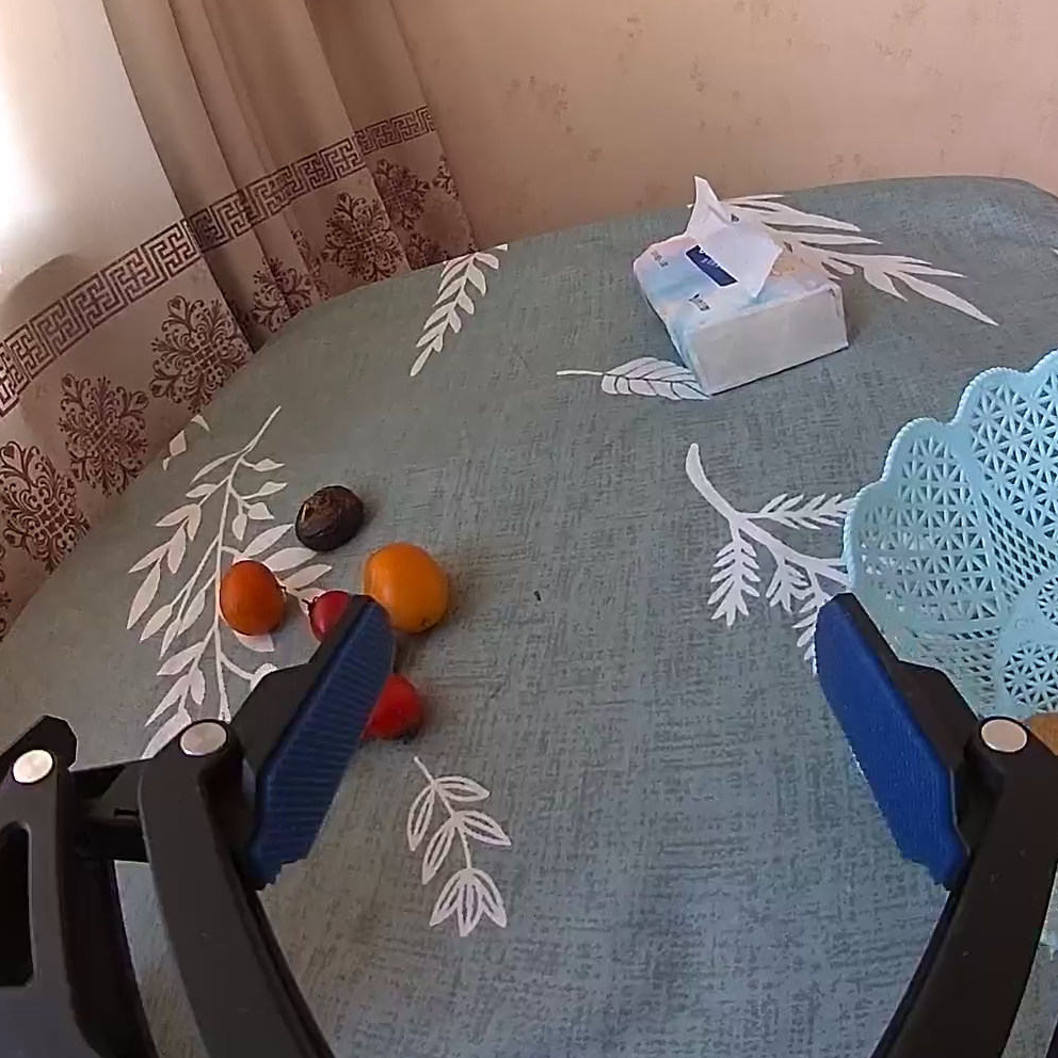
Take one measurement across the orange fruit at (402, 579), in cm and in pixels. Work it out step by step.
Physical size ~ 4.1 cm
Edge pixels: (377, 550), (438, 621)
Size in pixels = sqrt((438 - 377)**2 + (621 - 550)**2) = 94 px
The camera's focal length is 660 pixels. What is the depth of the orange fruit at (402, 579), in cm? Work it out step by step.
Depth = focal length * physical size / size in pixels = 660 * 4.1 / 94 = 28.8 cm
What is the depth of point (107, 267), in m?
0.519
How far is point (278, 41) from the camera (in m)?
0.677
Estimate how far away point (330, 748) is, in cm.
8.3
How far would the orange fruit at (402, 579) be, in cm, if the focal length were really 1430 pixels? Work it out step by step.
Depth = focal length * physical size / size in pixels = 1430 * 4.1 / 94 = 62.4 cm
